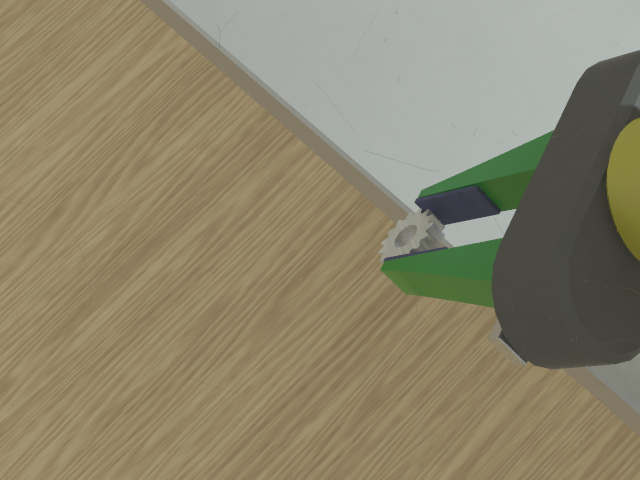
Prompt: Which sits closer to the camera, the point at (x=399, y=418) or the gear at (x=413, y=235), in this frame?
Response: the gear at (x=413, y=235)

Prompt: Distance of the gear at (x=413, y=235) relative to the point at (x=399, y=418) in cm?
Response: 83.5cm

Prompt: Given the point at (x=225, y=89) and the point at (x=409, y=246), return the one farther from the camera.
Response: the point at (x=225, y=89)

